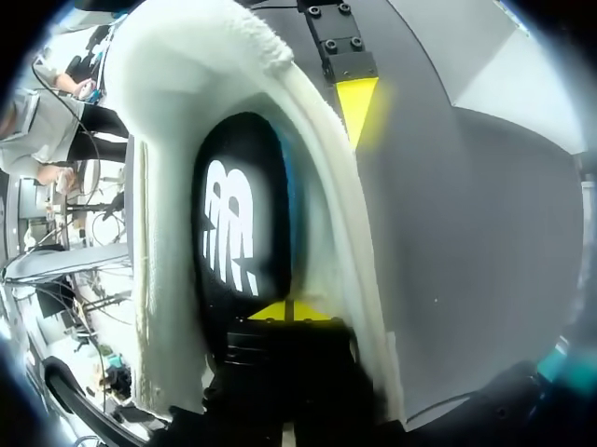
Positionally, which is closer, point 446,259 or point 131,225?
point 446,259

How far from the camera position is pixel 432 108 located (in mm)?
93

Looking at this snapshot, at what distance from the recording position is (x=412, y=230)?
4.13 inches

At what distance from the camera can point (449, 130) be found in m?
0.091

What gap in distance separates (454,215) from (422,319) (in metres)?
0.075

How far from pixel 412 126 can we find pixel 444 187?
4.5 centimetres

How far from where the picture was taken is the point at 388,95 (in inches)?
4.00

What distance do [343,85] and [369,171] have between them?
59 millimetres

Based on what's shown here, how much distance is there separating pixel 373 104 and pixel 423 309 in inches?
5.62

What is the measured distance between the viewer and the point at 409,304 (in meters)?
0.107

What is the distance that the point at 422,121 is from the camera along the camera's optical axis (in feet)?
0.318

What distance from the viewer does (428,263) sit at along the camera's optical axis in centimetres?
10.3

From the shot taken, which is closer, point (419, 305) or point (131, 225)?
point (419, 305)

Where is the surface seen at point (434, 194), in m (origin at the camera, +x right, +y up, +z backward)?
(0.089, 0.019, -0.099)

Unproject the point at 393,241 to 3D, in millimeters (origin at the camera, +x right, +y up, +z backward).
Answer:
(62, -10, -109)

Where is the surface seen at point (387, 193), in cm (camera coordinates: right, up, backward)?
(5.8, 1.9, -10.8)

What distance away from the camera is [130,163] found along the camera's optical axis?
0.182 m

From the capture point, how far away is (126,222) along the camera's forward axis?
190 mm

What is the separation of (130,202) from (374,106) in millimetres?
272

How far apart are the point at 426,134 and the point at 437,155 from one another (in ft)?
0.050
